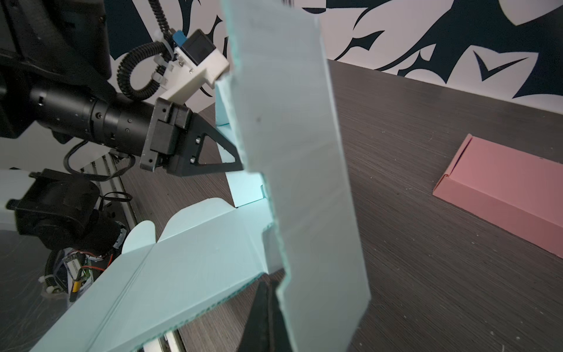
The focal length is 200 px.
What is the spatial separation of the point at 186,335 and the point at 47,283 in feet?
0.908

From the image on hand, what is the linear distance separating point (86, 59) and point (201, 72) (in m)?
0.092

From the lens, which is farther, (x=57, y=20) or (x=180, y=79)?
(x=180, y=79)

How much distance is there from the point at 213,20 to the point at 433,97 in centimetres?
63.9

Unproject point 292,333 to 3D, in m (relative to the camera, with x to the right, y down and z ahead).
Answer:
(0.006, 0.039, 0.052)

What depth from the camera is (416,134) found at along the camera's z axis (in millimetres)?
398

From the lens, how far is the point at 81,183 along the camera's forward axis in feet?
0.987

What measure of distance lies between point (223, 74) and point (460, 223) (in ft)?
1.212

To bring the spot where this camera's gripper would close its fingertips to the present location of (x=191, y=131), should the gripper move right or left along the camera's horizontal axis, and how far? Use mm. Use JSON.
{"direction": "left", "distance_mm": 83}

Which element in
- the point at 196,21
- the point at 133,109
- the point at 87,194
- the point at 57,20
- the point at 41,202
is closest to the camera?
the point at 57,20

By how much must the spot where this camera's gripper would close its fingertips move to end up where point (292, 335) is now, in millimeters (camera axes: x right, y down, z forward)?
(5, -11, -43)

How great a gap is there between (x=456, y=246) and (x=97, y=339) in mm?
378

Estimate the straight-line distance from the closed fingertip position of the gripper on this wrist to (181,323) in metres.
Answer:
0.055

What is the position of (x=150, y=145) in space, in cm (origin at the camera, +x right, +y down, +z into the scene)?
(-11.1, -2.8, 18.1)

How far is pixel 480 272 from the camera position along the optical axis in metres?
0.241

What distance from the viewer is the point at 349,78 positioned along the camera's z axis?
58.2 cm

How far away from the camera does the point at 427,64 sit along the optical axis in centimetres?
50.1

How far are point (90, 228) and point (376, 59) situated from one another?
77.3 cm

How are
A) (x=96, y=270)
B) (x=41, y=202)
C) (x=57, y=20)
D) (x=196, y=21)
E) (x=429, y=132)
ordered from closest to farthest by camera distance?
(x=57, y=20)
(x=41, y=202)
(x=96, y=270)
(x=429, y=132)
(x=196, y=21)

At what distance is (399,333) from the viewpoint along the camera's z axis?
0.730 feet

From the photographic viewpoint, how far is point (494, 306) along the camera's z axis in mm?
220

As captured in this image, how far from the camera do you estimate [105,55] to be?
0.555 ft

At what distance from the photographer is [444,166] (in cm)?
33.9

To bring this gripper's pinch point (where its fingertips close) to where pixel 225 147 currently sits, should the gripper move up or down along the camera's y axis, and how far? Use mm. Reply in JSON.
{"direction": "up", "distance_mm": 83}

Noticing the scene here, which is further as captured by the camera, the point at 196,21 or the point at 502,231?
the point at 196,21

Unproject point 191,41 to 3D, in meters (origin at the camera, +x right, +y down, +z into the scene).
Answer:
(-0.082, -0.132, 0.205)

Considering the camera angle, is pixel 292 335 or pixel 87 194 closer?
pixel 292 335
